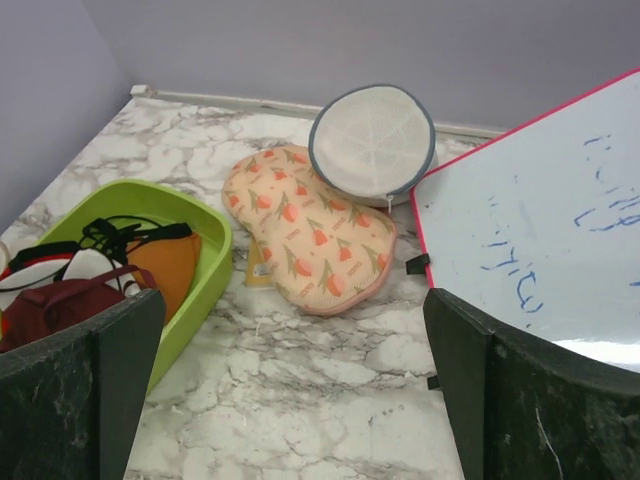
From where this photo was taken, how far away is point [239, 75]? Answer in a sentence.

It's 32.5 inches away.

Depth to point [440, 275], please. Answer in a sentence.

Point [440, 275] sits about 20.1 inches away.

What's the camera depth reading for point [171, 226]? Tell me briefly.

Close to 25.2 inches.

